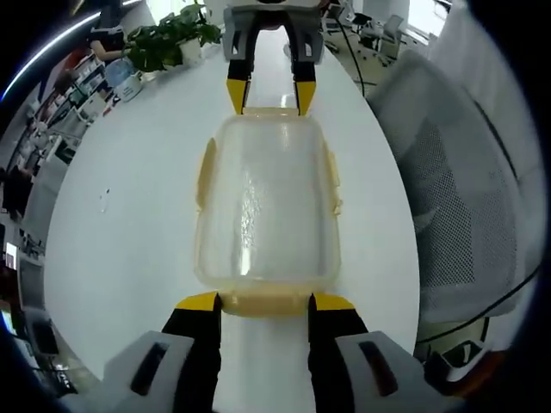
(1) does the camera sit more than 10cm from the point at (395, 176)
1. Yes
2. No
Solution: 1. Yes
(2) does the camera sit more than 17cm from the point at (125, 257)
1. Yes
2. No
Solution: 1. Yes
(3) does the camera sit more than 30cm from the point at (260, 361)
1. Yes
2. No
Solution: 2. No
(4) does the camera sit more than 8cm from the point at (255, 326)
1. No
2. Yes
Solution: 2. Yes
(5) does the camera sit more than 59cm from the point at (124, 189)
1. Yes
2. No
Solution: 2. No
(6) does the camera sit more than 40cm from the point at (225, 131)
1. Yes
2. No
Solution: 2. No
